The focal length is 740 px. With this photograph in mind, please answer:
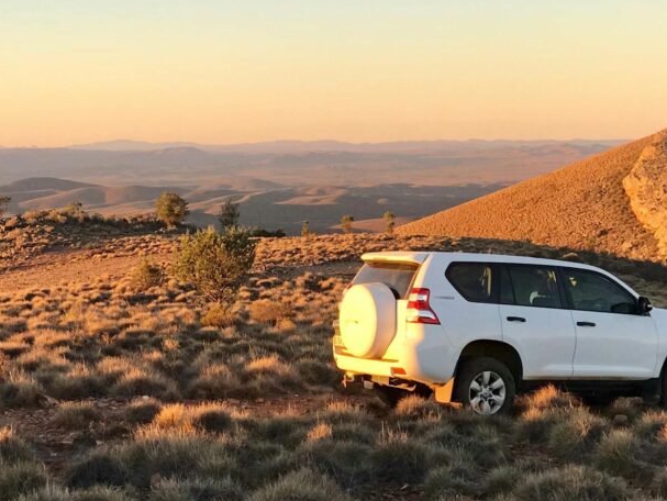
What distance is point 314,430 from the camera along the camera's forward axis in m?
8.20

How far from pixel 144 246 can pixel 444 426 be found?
1448 inches

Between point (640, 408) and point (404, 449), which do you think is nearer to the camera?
point (404, 449)

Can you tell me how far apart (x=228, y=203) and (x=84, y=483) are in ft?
204

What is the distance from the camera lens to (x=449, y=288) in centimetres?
873

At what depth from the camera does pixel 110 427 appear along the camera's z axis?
28.9ft

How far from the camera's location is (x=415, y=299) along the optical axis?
8558 millimetres

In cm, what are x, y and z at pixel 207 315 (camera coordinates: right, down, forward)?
(-297, 154, 1739)

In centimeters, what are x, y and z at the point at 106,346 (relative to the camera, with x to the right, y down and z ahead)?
(-433, 183, 1406)

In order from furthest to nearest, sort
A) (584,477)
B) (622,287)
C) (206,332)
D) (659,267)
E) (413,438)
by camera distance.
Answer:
(659,267)
(206,332)
(622,287)
(413,438)
(584,477)

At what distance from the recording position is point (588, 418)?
339 inches

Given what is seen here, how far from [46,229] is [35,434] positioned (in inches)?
1646

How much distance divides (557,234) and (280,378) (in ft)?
219

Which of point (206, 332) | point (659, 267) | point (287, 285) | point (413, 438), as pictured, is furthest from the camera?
point (659, 267)

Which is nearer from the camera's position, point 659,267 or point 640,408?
point 640,408

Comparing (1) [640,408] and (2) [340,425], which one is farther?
(1) [640,408]

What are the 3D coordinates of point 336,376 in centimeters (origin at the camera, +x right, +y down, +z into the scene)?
(5, 210, 1238)

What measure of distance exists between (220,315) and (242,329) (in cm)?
90

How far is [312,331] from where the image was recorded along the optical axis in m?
16.5

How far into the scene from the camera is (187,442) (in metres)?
7.49

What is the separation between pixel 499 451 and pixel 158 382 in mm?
5470

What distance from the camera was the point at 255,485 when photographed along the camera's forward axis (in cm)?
672

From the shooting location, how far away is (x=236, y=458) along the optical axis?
734cm
